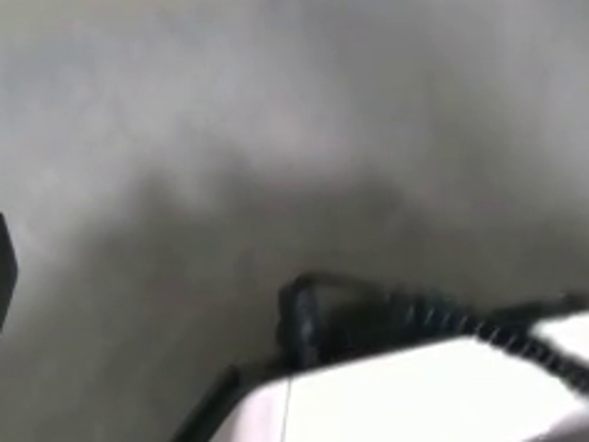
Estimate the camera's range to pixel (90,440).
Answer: It's about 69.4 cm away.
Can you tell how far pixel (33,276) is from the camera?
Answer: 66.3 cm.
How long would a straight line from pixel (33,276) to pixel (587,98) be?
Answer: About 51.4 cm, straight-line.
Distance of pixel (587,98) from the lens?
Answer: The depth is 75.2 cm.
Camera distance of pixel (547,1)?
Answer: 73.6 cm or so.
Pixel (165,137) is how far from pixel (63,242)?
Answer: roughly 12.1 cm
